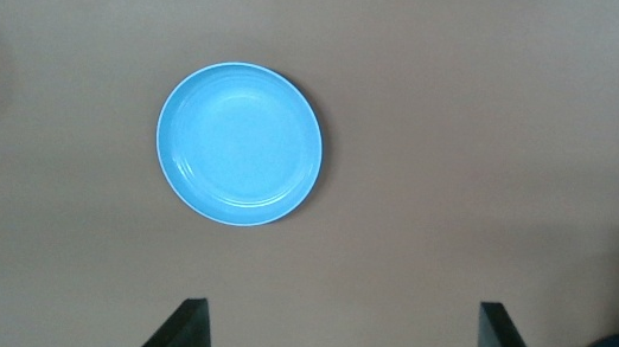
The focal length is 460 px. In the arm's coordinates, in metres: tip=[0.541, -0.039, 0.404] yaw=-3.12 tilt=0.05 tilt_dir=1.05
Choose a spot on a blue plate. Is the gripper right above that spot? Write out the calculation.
Blue plate: pixel (238, 145)
Spot straight below the gripper: (376, 141)
Error right in the picture ~ -0.167 m
Error up in the picture ~ -0.001 m
Picture right, in the arm's axes = (cos(yaw), sin(yaw)) = (cos(-3.12), sin(-3.12)) = (-1.000, -0.022)
Picture up, in the arm's axes = (-sin(yaw), cos(yaw)) = (0.022, -1.000)
Move = error right * picture right + error up * picture up = -0.167 * (-1.000, -0.022) + (-0.001) * (0.022, -1.000) = (0.167, 0.005) m
Target = tip + move = (0.541, -0.039) + (0.167, 0.005) = (0.708, -0.034) m
Length of the move = sqrt(0.167**2 + 0.005**2) = 0.167 m
Lined up (within 0.02 m)? 0.167 >= 0.02, so no
